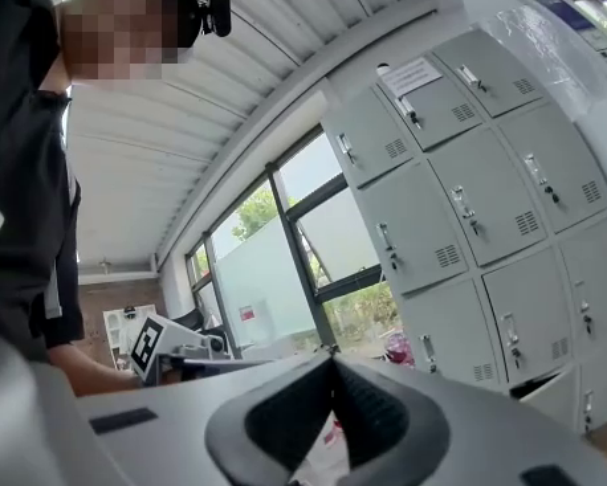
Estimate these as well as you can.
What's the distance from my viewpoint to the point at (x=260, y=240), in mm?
2303 mm from the camera.
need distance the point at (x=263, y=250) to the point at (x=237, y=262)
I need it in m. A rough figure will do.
Looks like 0.53 m.
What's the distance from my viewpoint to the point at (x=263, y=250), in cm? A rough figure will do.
It's about 227 cm away.
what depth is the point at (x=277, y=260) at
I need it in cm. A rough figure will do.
About 211 cm.
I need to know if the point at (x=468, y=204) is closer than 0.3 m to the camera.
No.
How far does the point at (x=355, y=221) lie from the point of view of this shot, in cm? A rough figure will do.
Estimated at 160 cm.
